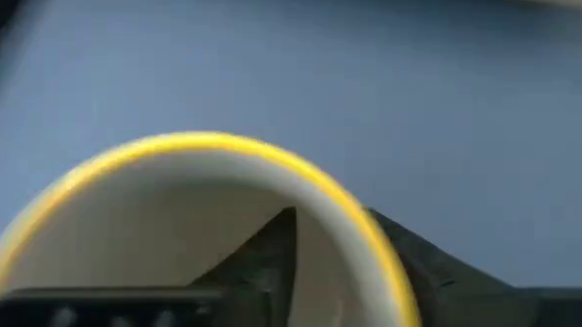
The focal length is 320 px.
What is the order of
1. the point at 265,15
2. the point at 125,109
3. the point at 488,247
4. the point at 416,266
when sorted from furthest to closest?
the point at 265,15 > the point at 125,109 > the point at 488,247 > the point at 416,266

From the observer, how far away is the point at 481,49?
21.1cm

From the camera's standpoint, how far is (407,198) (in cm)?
17.8

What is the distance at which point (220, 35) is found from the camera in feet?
0.692

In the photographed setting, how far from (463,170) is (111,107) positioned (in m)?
0.212

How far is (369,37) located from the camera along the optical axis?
21.3 centimetres

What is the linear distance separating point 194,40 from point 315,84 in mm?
84

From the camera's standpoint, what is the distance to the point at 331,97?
0.198 m

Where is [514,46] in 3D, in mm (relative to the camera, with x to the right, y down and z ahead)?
(153, -80, 213)

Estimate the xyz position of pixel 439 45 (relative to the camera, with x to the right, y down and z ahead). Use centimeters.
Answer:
(10.0, -7.9, 21.1)

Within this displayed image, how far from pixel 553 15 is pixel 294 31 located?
18.8 centimetres

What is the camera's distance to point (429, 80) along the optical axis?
203 millimetres

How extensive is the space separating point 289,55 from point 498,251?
168mm

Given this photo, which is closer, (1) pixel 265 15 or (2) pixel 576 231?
(2) pixel 576 231

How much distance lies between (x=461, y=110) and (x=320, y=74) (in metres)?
0.091

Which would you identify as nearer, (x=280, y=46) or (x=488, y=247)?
(x=488, y=247)

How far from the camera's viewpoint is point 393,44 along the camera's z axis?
0.211m

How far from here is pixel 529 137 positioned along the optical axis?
19.1 cm

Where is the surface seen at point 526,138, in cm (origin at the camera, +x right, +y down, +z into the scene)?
(14.4, -1.5, 19.1)

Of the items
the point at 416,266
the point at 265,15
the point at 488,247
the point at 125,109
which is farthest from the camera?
the point at 265,15

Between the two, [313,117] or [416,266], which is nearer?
[416,266]

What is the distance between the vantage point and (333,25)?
215 mm

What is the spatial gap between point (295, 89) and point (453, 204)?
0.115 metres
